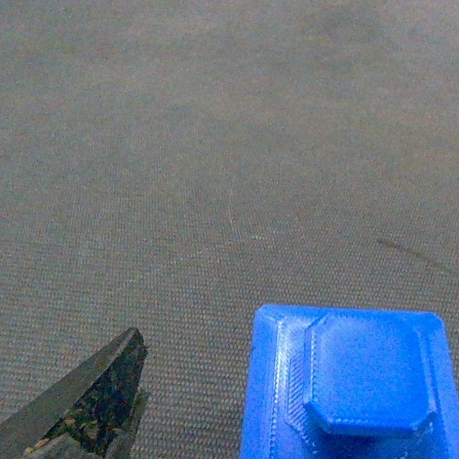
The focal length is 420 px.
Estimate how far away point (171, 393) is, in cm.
15.7
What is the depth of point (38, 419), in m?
0.068
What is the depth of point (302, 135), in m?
0.274
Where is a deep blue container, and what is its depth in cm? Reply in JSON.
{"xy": [353, 410], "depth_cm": 6.8}
